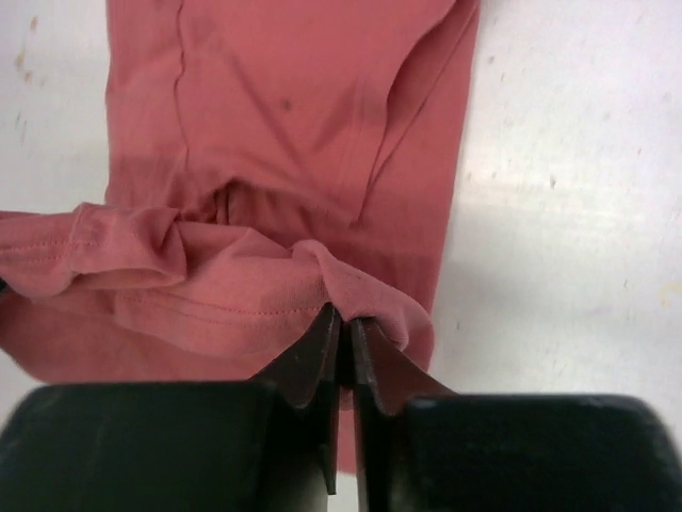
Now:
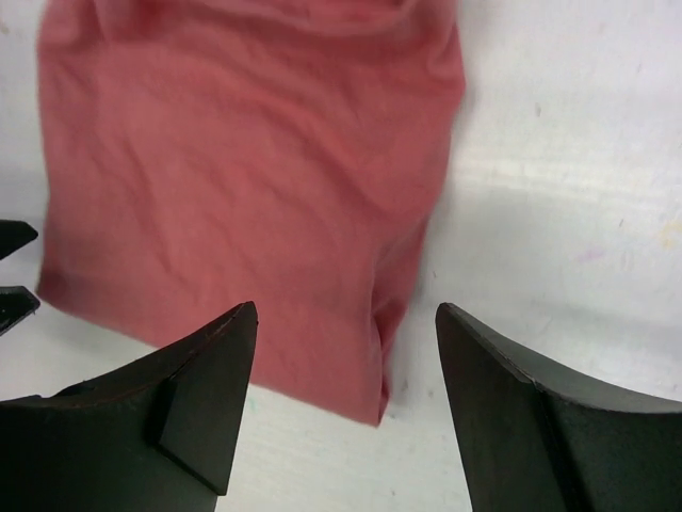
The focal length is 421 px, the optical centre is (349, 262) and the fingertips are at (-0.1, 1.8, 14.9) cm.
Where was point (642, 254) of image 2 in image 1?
[644, 310]
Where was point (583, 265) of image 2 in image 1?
[592, 317]
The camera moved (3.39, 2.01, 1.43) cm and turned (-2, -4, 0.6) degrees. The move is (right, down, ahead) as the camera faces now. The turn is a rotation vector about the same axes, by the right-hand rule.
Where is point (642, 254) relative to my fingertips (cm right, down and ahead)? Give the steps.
Same point in image 1: (644, 310)
Lens distortion: small
With the camera's turn undone = (644, 310) rotated by (2, 4, -0.6) degrees = (689, 294)
Shift in x = 689 - 642 = 47 px
Pixels from centre = 689 - 349 = 340 px
Depth = (focal length × move right - pixels from centre × move ahead) / shift = (421 × 3.39 - 340 × 1.43) / 47 = (1427.19 - 486.2) / 47 = 940.99 / 47 = 20.0 cm
Right of the camera ≈ 14.1 cm
Down from the camera ≈ -0.4 cm
Offset = (right, down, depth) - fingertips = (14.1, -0.4, 20.0) - (-0.1, 1.8, 14.9) = (14.2, -2.2, 5.1) cm
Between the fingers? no
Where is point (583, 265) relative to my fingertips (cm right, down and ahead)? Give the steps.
Same point in image 1: (592, 317)
Lens distortion: small
With the camera's turn undone = (592, 317) rotated by (2, 4, -0.6) degrees = (632, 301)
Shift in x = 632 - 583 = 49 px
Pixels from centre = 632 - 349 = 283 px
Depth = (focal length × move right - pixels from centre × move ahead) / shift = (421 × 3.39 - 283 × 1.43) / 49 = (1427.19 - 404.69) / 49 = 1022.5 / 49 = 20.9 cm
Right of the camera = (x - centre x) × depth / focal length = (583 - 349) × 20.9 / 421 = 11.6 cm
Down from the camera = (y - centre y) × depth / focal length = (265 - 262) × 20.9 / 421 = 0.1 cm
Offset = (right, down, depth) - fingertips = (11.6, 0.1, 20.9) - (-0.1, 1.8, 14.9) = (11.7, -1.7, 6.0) cm
Between the fingers? no
